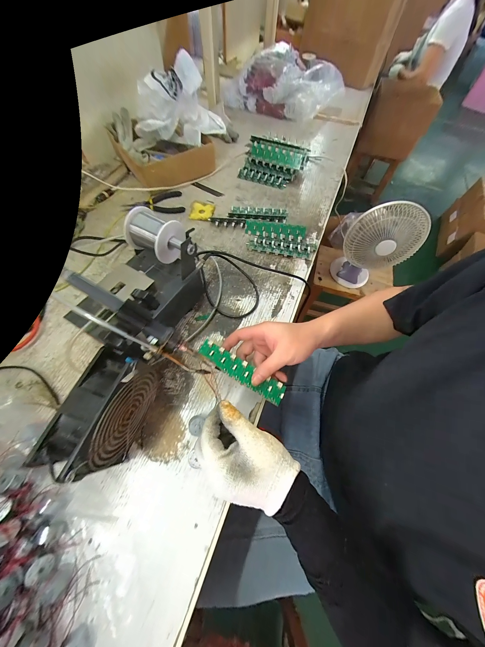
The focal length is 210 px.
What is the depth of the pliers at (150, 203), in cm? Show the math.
Edge pixels: (123, 207), (185, 207)
True size parallel to the image plane ≈ 15.3 cm
Size in the image = 185 - 123 = 62 px
Depth = focal length · true size / size in the image = 210 · 15.3 / 62 = 51.8 cm
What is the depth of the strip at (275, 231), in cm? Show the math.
Edge pixels: (245, 227), (306, 235)
True size parallel to the image plane ≈ 14.2 cm
Size in the image = √((306 - 245)² + (235 - 227)²) = 62 px
Depth = focal length · true size / size in the image = 210 · 14.2 / 62 = 48.1 cm
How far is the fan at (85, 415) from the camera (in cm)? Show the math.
Edge pixels: (137, 363), (60, 483)
True size parallel to the image plane ≈ 17.5 cm
Size in the image = √((137 - 60)² + (483 - 363)²) = 143 px
Depth = focal length · true size / size in the image = 210 · 17.5 / 143 = 25.7 cm
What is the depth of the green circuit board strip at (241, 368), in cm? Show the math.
Edge pixels: (199, 347), (283, 397)
True size parallel to the image plane ≈ 14.2 cm
Size in the image = √((283 - 199)² + (397 - 347)²) = 98 px
Depth = focal length · true size / size in the image = 210 · 14.2 / 98 = 30.4 cm
